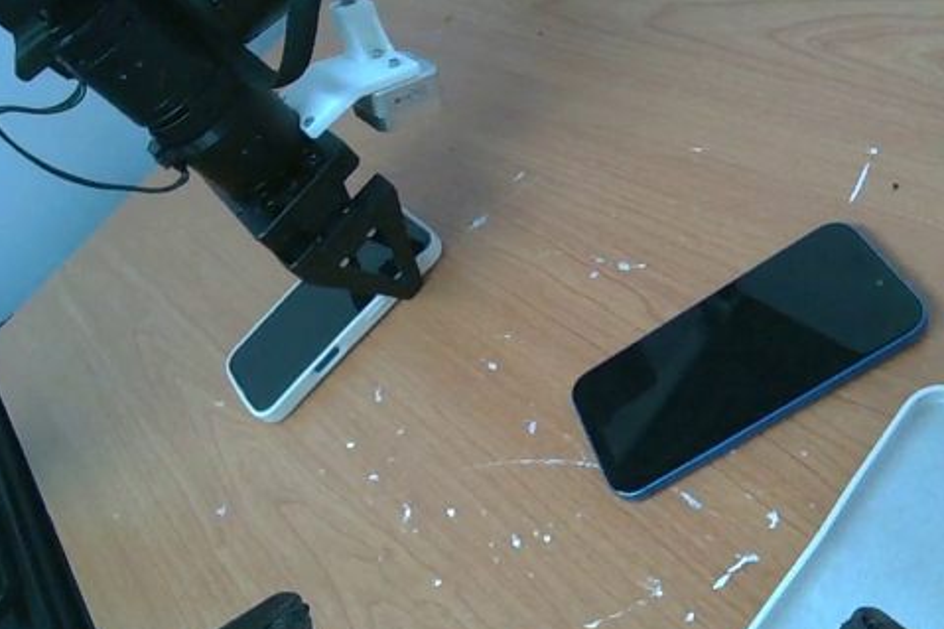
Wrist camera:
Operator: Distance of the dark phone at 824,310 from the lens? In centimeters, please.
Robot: 32.4
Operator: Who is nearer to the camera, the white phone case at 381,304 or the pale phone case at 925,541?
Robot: pale phone case
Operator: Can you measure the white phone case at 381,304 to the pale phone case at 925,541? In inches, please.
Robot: 12.4
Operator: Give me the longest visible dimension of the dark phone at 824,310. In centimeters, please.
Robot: 14.7
